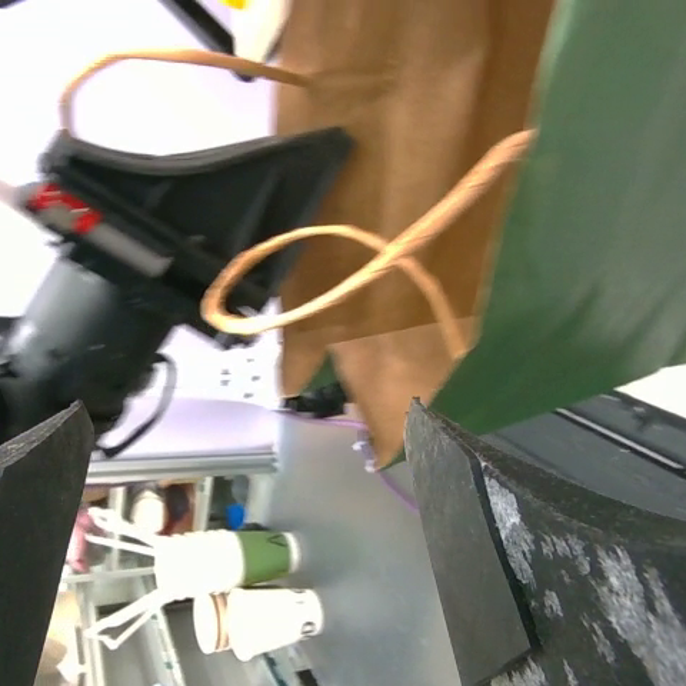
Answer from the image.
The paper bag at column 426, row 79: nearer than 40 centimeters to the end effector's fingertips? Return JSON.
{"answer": true}
